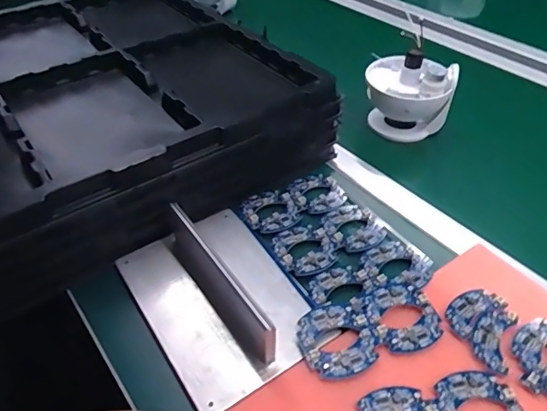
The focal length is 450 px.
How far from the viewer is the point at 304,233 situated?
1.609ft

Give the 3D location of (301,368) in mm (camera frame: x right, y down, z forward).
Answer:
(23, 137, 379)

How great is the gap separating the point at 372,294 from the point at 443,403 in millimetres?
108

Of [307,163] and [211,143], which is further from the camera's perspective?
[307,163]

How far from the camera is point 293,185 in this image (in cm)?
54.7

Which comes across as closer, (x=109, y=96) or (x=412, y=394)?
(x=412, y=394)

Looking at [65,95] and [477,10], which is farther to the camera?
[477,10]

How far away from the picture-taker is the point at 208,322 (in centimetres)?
40.9

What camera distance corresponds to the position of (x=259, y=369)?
14.85 inches

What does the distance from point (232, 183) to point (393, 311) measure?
0.223 meters

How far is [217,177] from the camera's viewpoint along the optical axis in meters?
0.497

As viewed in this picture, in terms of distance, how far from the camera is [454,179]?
67.8cm

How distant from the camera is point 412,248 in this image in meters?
0.482

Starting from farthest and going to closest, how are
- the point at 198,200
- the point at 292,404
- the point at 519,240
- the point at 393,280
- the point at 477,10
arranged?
the point at 477,10 → the point at 519,240 → the point at 198,200 → the point at 393,280 → the point at 292,404

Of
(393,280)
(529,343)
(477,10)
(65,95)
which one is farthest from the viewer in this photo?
(477,10)

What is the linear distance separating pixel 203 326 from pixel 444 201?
17.55 inches

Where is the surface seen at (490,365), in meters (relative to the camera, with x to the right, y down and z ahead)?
(0.180, 0.133, 0.376)

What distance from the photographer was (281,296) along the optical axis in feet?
1.416

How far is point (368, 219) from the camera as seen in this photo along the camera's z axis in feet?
1.684

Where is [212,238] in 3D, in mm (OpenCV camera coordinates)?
(-66, 35, 486)

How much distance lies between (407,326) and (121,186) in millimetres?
291

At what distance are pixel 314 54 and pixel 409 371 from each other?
972mm

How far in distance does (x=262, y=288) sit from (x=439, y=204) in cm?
37.8
